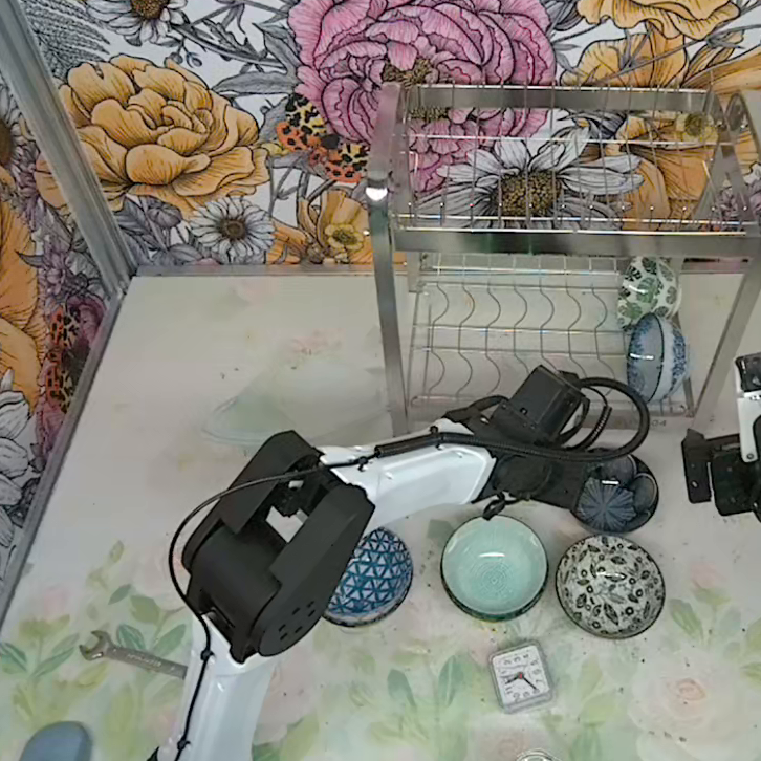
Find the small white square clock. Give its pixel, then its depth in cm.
(522, 678), 82.6 cm
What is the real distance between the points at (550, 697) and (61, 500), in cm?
62.2
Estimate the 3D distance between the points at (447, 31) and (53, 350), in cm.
66.6
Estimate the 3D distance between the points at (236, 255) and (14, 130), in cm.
35.2
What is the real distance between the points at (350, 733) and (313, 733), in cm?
3.7
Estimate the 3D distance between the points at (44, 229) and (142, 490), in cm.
37.5
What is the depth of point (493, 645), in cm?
87.2
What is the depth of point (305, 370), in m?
1.108
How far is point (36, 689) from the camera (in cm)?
83.3
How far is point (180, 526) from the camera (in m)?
0.514
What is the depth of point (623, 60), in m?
1.006
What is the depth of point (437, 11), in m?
0.951
